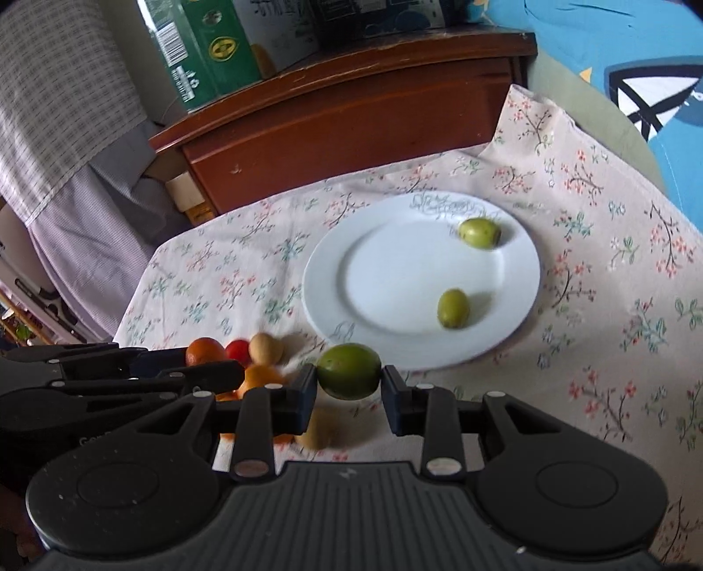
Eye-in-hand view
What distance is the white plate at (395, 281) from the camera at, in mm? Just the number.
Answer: 277
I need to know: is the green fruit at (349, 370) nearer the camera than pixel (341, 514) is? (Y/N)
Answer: N
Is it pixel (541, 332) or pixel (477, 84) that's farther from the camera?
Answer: pixel (477, 84)
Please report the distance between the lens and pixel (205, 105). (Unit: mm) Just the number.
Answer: 317
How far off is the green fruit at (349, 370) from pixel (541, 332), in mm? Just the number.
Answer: 153
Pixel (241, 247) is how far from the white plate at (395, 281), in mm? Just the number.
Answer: 214
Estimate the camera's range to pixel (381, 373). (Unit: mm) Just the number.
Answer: 141
